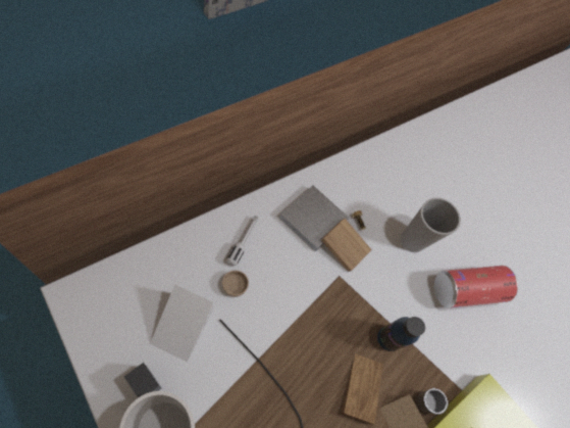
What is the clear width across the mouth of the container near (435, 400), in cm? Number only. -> 3.5
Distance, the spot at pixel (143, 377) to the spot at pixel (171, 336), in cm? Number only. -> 8.3
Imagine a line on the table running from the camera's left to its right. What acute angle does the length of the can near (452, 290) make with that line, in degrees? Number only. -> 9
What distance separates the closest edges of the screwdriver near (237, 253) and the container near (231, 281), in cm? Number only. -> 1.1
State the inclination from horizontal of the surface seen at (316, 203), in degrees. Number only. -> 0
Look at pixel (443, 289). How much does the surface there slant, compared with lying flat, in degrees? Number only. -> 90
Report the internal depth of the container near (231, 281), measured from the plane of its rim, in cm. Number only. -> 1.4
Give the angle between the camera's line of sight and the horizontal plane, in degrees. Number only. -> 62
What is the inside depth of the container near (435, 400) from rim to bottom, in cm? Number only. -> 2.8
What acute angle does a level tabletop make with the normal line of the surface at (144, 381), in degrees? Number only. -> 90
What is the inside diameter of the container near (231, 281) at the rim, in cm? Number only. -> 4.1
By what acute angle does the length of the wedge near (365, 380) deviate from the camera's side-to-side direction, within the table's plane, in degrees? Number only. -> 73
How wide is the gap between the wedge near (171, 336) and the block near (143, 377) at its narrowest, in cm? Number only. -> 3.2
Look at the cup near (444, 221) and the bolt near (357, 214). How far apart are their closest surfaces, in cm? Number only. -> 6.9
